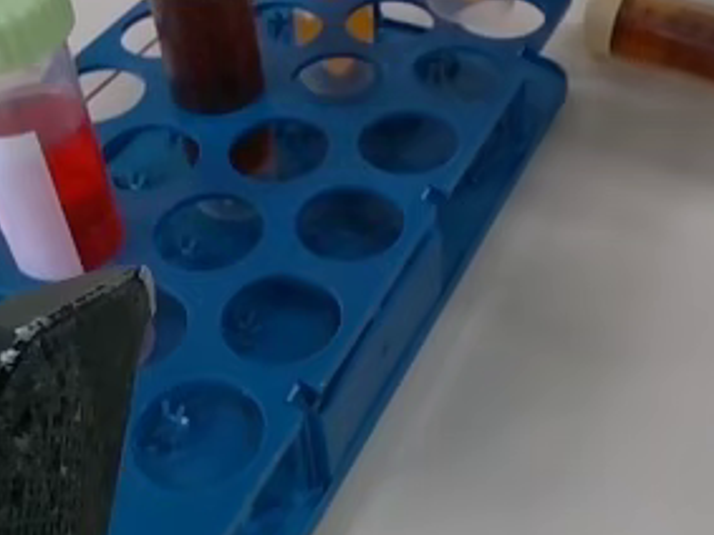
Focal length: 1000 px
Measured from the camera, point (x=536, y=331) is 286 millimeters away.
Weighing point (x=13, y=458) against point (x=621, y=533) for camera distance, the nearer is point (x=13, y=458).
Point (x=425, y=341) and point (x=621, y=533) sit about 76 millimeters from each other.
From where the picture was taken, point (x=619, y=316) is about 288 millimeters away.
Ranking point (x=425, y=341) and point (x=281, y=369) by depth, the farther comes out as point (x=425, y=341).
Point (x=584, y=437) sits 261 millimeters from the camera.
